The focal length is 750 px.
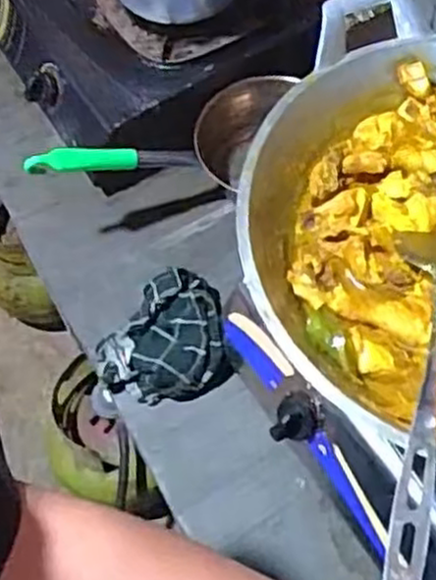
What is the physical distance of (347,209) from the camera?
66.0 centimetres

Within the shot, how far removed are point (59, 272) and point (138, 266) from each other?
120mm

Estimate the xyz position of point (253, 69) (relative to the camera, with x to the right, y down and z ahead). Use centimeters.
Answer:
(4.3, -27.3, 90.3)

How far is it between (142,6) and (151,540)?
26.71 inches

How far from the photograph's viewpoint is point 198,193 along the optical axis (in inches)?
37.42

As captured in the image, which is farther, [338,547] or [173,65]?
[173,65]

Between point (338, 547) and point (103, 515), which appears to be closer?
point (103, 515)

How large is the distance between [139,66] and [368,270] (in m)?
0.444

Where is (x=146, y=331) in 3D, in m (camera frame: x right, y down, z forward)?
(-0.075, 0.042, 0.825)

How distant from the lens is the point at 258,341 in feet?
2.531

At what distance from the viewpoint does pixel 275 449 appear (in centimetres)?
80.5

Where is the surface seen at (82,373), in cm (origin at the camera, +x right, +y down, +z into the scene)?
(-21.8, 13.2, 128.7)

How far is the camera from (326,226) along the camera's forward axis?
0.661m

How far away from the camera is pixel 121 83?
90.8cm

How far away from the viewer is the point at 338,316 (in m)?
0.606

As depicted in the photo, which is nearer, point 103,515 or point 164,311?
point 103,515

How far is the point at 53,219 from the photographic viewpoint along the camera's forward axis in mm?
964

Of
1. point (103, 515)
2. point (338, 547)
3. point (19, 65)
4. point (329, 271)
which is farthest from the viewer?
point (19, 65)

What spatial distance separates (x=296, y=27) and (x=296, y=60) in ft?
0.132

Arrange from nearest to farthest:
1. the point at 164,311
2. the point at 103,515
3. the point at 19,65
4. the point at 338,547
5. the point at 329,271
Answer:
the point at 103,515 < the point at 329,271 < the point at 338,547 < the point at 164,311 < the point at 19,65

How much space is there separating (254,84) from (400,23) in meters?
0.252

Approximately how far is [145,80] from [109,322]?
11.50 inches

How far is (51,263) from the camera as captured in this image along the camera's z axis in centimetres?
96.9
